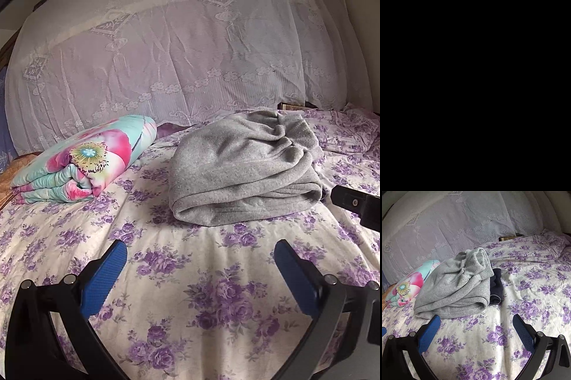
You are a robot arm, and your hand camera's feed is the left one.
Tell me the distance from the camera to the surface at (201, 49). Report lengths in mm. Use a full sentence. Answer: The camera's distance to the surface at (201, 49) comes out to 494 mm.
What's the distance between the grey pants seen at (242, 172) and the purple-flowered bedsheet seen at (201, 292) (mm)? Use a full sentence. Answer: Measured in 3D, the distance from the grey pants seen at (242, 172) to the purple-flowered bedsheet seen at (201, 292) is 148 mm.
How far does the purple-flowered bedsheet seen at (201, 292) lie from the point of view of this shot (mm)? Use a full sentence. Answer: The purple-flowered bedsheet seen at (201, 292) lies at roughly 146 mm from the camera.
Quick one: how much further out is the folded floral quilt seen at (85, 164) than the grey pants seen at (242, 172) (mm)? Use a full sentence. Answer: Relative to the camera, the folded floral quilt seen at (85, 164) is deeper than the grey pants seen at (242, 172) by 65 mm.
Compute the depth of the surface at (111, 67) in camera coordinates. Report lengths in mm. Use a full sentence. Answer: The camera's distance to the surface at (111, 67) comes out to 522 mm.
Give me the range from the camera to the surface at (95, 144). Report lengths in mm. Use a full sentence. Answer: The surface at (95, 144) appears at a camera distance of 334 mm.
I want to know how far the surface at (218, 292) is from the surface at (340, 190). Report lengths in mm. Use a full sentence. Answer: A straight line from the surface at (218, 292) to the surface at (340, 190) would be 148 mm long.
